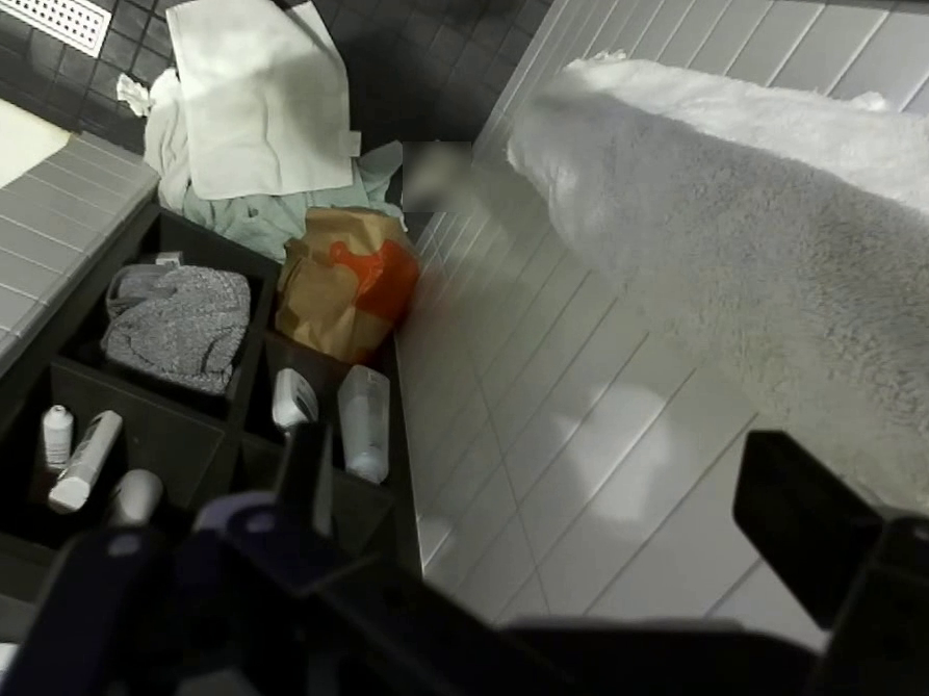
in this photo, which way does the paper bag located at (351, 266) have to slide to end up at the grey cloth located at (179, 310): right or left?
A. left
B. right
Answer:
A.
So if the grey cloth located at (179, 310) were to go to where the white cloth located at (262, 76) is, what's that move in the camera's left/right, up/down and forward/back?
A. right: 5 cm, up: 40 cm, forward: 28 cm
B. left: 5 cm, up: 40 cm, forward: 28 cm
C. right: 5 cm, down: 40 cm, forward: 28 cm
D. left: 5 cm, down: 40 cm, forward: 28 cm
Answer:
A.
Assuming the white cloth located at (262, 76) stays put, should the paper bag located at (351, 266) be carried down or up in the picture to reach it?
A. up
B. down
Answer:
A.
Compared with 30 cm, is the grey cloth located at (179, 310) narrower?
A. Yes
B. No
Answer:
A.
